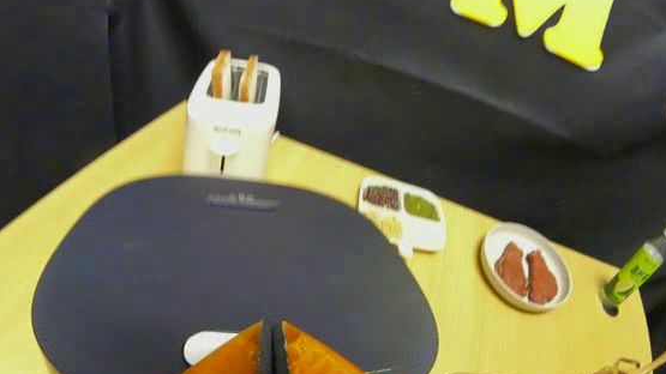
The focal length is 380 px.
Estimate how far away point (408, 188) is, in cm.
63.2
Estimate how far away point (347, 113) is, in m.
0.746
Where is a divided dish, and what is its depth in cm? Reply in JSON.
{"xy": [400, 213], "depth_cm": 57.0}
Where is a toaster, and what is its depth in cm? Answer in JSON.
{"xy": [233, 115], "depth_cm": 44.2}
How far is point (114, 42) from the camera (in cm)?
77.8
